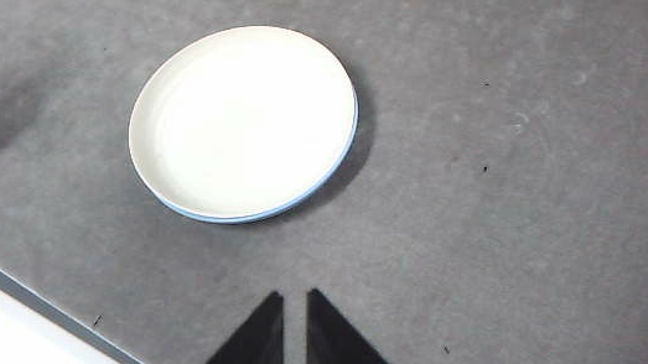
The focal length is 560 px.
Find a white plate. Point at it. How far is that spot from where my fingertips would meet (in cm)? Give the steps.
Where the fingertips would meet: pixel (297, 309), depth ≈ 12.3 cm
White plate: pixel (242, 124), depth ≈ 51.0 cm
Ahead = object depth - fingertip depth = 51.0 - 12.3 = 38.7 cm
Right of the fingertips ≈ -4.7 cm
Down from the fingertips ≈ -7.6 cm
Distance = √(ahead² + right² + down²) = √(38.7² + (-4.7)² + (-7.6)²) = 39.7 cm
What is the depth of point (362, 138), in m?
0.483
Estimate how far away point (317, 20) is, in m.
0.576
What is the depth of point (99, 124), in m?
0.565
